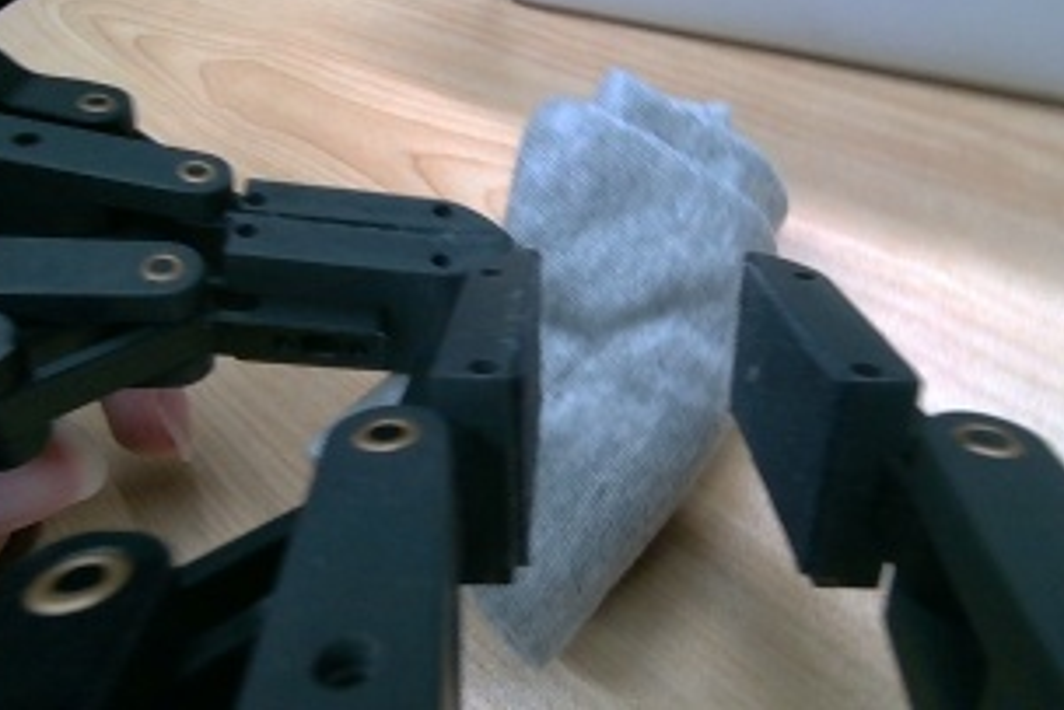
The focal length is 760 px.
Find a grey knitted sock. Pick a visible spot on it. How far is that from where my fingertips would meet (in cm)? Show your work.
Where the fingertips would meet: at (636, 334), depth ≈ 11.2 cm
Grey knitted sock: at (645, 194), depth ≈ 10.5 cm
Forward = object depth − fingertip depth = 10.5 − 11.2 = -0.7 cm
Right of the fingertips ≈ 0.1 cm
Down from the fingertips ≈ -2.0 cm
Total distance = √(forward² + right² + down²) = √((-0.7)² + 0.1² + (-2.0)²) = 2.1 cm
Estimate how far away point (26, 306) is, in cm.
9.4
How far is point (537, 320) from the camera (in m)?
0.090
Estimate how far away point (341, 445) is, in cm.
6.3
